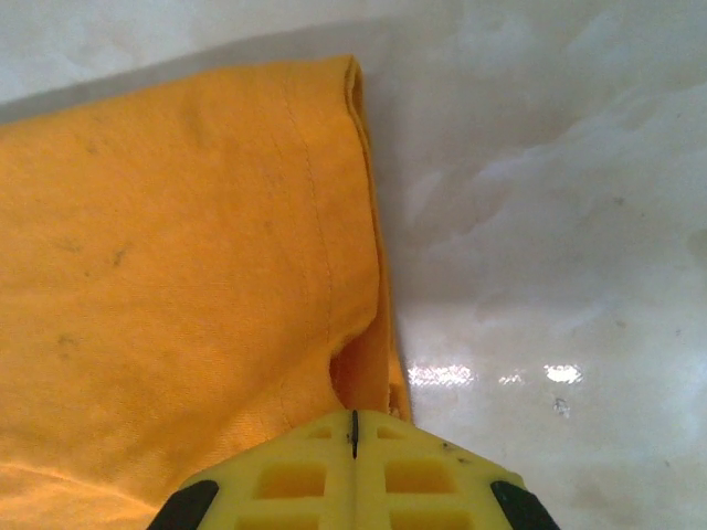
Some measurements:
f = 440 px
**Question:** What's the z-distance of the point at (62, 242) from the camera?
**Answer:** The camera is 0.133 metres from the point at (62, 242).

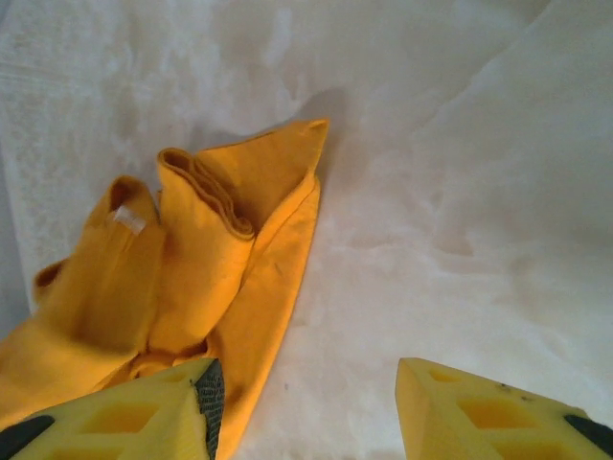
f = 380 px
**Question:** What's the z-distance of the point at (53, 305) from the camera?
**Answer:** The camera is 0.166 metres from the point at (53, 305).

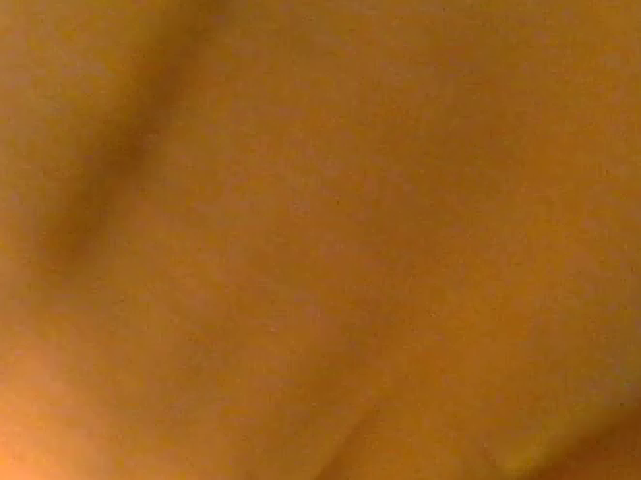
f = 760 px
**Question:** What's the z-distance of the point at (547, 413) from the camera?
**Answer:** The camera is 0.072 metres from the point at (547, 413).

